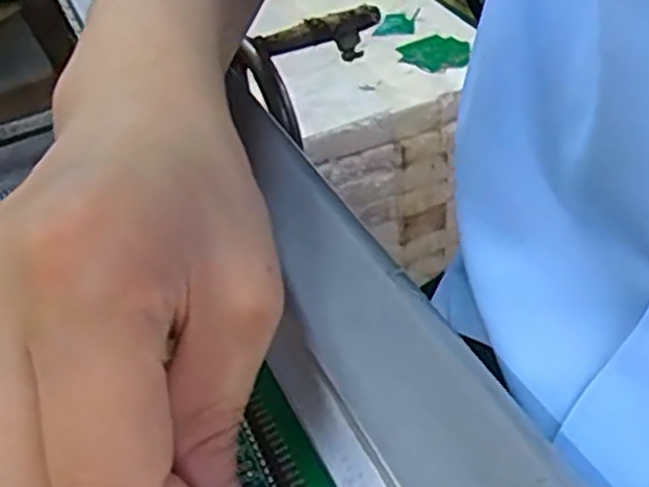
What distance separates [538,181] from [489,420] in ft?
0.228

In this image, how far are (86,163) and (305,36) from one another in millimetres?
308

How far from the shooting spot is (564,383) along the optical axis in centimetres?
19.0

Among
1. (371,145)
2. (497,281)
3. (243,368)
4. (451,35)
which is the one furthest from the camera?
(451,35)

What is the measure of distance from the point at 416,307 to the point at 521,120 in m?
0.061

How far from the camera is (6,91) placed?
0.561 meters

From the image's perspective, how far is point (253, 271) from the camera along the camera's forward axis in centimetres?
16.0

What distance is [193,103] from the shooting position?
0.601 ft

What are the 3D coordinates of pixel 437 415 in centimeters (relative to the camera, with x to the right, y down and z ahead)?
(2.7, 4.0, 17.8)

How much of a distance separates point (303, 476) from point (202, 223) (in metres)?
0.069

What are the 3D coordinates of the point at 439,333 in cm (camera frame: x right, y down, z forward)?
(3.0, 2.3, 19.7)

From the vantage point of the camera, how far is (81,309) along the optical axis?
12.3 cm

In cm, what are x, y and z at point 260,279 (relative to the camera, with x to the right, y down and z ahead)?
(-1.4, 0.8, 16.1)

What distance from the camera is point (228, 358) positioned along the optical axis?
0.158 m

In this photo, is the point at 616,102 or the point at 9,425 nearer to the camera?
the point at 9,425

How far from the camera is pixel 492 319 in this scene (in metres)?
0.210

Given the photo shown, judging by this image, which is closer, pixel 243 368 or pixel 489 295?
pixel 243 368

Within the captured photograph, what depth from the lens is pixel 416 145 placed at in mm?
794

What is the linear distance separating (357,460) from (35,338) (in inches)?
3.26

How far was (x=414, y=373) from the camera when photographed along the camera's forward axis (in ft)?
0.614

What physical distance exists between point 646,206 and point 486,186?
0.050m

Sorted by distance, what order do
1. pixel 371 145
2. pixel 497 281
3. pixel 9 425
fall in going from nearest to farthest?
pixel 9 425, pixel 497 281, pixel 371 145

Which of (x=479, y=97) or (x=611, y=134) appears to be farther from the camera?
(x=479, y=97)
